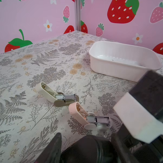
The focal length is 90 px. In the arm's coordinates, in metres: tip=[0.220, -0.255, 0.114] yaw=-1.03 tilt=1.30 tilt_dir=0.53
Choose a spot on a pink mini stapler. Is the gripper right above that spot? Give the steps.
Pink mini stapler: at (87, 117)
Spot straight below the gripper: (86, 138)
Offset right in the picture ≈ 0.004 m
Offset up in the picture ≈ 0.071 m
Picture right, in the arm's axes = (cos(yaw), sin(yaw)) = (cos(-1.03), sin(-1.03)) = (0.515, -0.857)
Picture up, in the arm's axes = (-sin(yaw), cos(yaw)) = (0.857, 0.515)
Move = offset right × picture right + offset up × picture up = 0.004 × (0.515, -0.857) + 0.071 × (0.857, 0.515) = (0.063, 0.033) m
Target = tip + move = (0.220, -0.255) + (0.063, 0.033) = (0.283, -0.222) m
Distance to move = √(0.063² + 0.033²) = 0.071 m
Lined up (within 0.02 m)? 0.071 ≥ 0.02, so no
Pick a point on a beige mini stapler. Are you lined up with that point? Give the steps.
Beige mini stapler: at (56, 95)
Spot straight below the gripper: (86, 138)
Offset right in the picture ≈ -0.078 m
Offset up in the picture ≈ 0.127 m
Picture right, in the arm's axes = (cos(yaw), sin(yaw)) = (cos(-1.03), sin(-1.03)) = (0.515, -0.857)
Picture up, in the arm's axes = (-sin(yaw), cos(yaw)) = (0.857, 0.515)
Move = offset right × picture right + offset up × picture up = -0.078 × (0.515, -0.857) + 0.127 × (0.857, 0.515) = (0.069, 0.132) m
Target = tip + move = (0.220, -0.255) + (0.069, 0.132) = (0.289, -0.123) m
Distance to move = √(0.069² + 0.132²) = 0.149 m
Lined up (within 0.02 m)? 0.149 ≥ 0.02, so no
